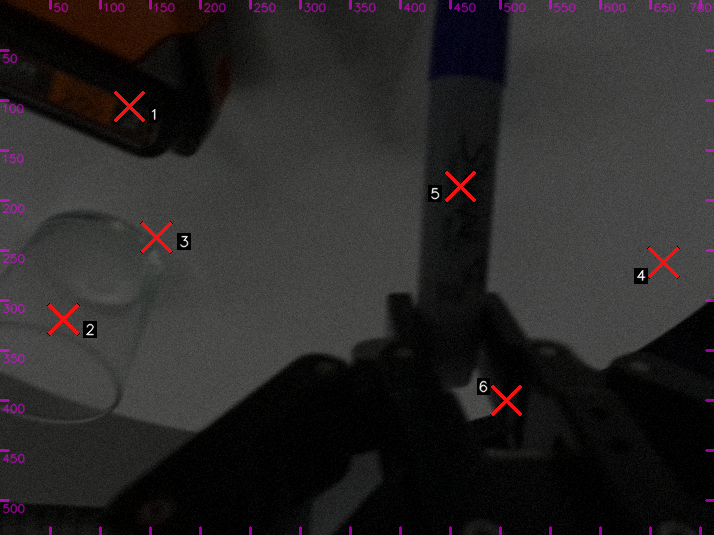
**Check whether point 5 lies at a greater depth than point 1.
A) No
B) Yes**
A

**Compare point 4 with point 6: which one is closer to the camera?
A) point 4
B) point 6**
B

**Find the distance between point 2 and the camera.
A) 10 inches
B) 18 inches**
A

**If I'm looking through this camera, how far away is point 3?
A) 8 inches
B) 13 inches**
B

